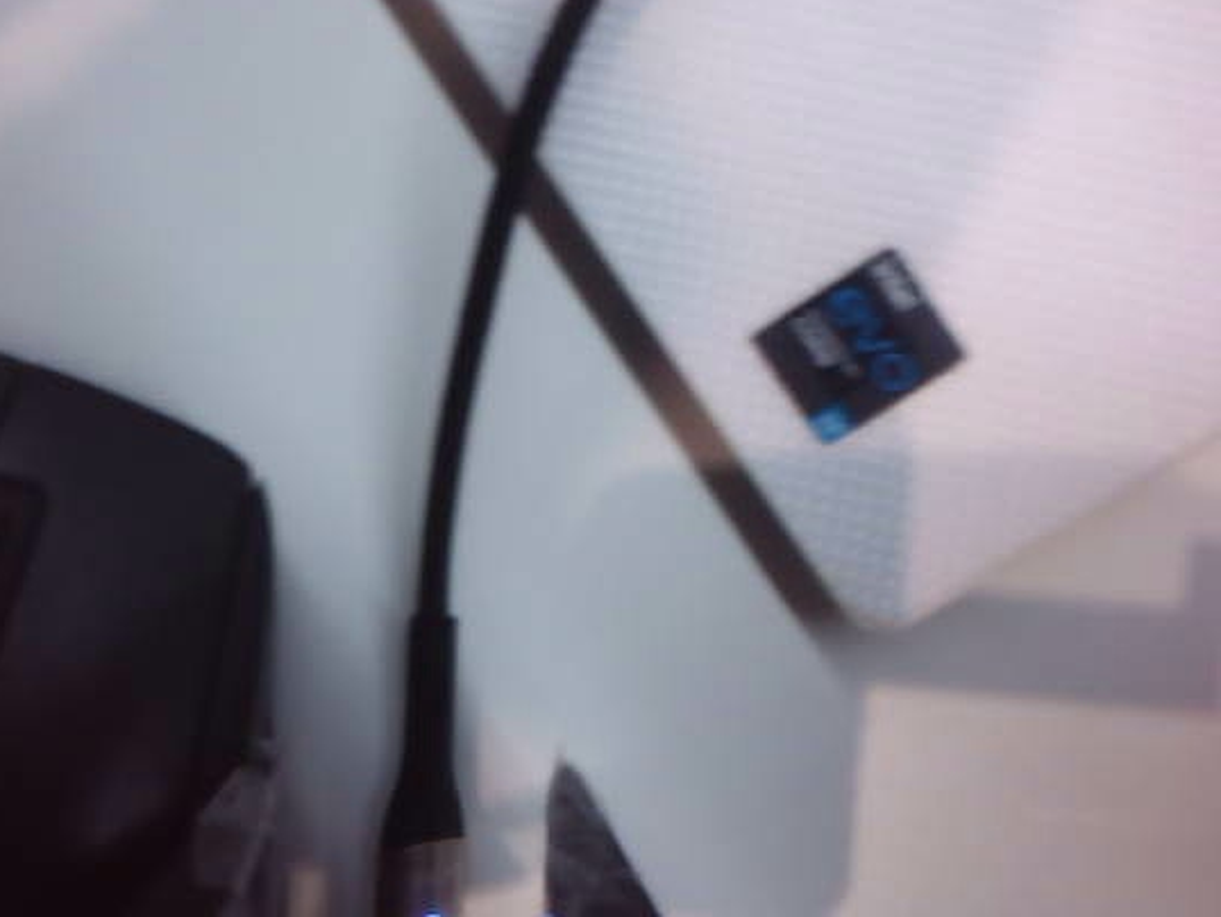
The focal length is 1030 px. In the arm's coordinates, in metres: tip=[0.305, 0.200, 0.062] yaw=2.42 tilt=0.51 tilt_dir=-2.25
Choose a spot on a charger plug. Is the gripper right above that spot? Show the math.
Charger plug: at (420, 795)
Where the gripper would land: (432, 700)
Gap right in the image ≈ -0.001 m
Gap up in the image ≈ -0.010 m
Image right, in the arm's axes = (cos(yaw), sin(yaw)) = (cos(2.42), sin(2.42)) = (-0.751, 0.661)
Image up, in the arm's axes = (-sin(yaw), cos(yaw)) = (-0.661, -0.751)
Move = gap right × image right + gap up × image up = -0.001 × (-0.751, 0.661) + (-0.010) × (-0.661, -0.751) = (0.007, 0.007) m
New position = tip + move = (0.305, 0.200) + (0.007, 0.007) = (0.312, 0.207) m
Length of the move = √(0.007² + 0.007²) = 0.010 m
Lined up (within 0.02 m)? 0.010 < 0.02, so yes
